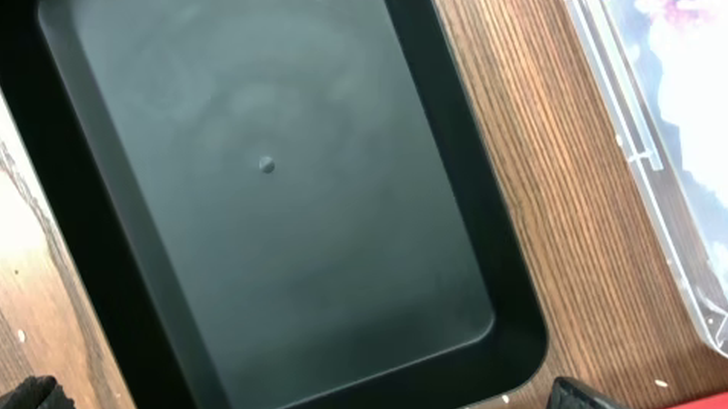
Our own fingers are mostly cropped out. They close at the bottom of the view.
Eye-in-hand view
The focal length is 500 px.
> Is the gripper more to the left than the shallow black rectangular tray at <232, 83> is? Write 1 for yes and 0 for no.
0
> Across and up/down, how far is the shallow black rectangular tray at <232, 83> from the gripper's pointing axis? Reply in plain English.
The sideways and vertical offset from the gripper's axis to the shallow black rectangular tray at <232, 83> is 3.9 cm to the left and 2.7 cm up.
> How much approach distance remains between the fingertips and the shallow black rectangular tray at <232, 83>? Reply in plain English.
The fingertips would draw even with the shallow black rectangular tray at <232, 83> after a forward move of 18.8 cm.
